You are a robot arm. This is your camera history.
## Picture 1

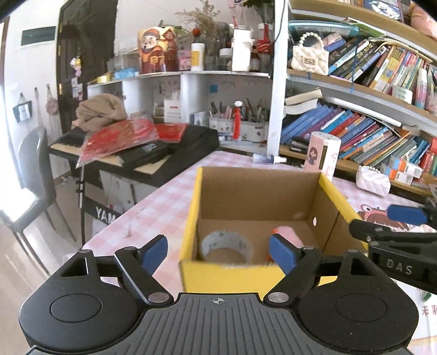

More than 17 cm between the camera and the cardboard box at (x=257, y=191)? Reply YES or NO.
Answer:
YES
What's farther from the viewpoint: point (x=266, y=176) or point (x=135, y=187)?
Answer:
Point (x=135, y=187), it's more distant.
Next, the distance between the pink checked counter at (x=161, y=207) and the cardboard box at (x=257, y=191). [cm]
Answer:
Looks like 21.3 cm.
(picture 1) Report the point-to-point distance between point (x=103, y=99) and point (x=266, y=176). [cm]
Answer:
~101.8 cm
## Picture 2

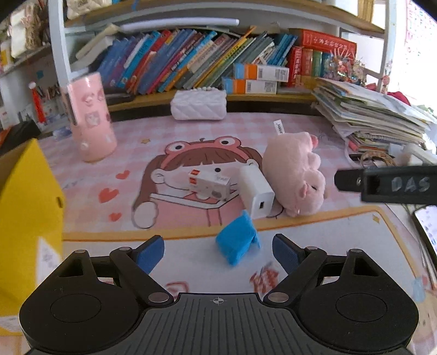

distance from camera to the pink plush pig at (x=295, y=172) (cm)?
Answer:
The pink plush pig at (x=295, y=172) sits about 21.7 cm away.
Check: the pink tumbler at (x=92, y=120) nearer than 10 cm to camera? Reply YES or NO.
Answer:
NO
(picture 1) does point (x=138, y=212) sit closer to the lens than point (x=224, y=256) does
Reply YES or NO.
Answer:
NO
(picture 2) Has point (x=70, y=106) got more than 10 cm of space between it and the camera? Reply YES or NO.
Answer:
YES
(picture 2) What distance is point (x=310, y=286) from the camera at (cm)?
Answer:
That's 7.0 cm.
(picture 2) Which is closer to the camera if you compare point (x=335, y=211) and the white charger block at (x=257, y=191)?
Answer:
The white charger block at (x=257, y=191) is in front.
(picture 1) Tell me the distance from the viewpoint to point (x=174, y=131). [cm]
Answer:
The camera is 75.3 cm from point (x=174, y=131).
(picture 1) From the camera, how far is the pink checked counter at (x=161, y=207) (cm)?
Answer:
I'd say 44.2 cm.
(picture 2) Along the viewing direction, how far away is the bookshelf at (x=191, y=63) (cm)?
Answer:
About 48.2 cm from the camera.
